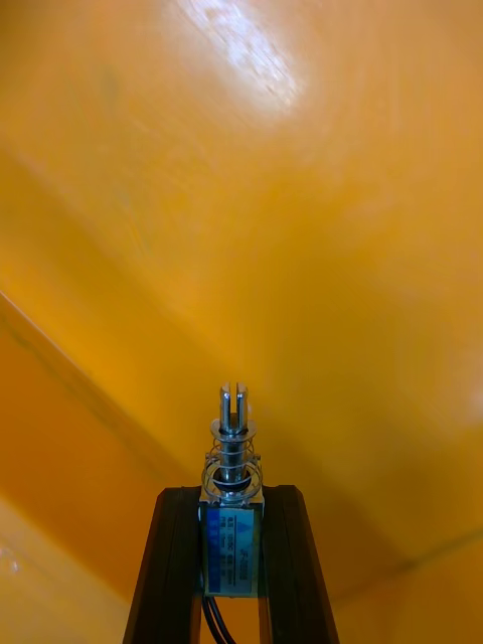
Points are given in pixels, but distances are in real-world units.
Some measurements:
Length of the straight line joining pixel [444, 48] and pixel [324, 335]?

0.107 m.

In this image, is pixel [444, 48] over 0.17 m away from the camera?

No.

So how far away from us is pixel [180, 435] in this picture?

0.187 m.

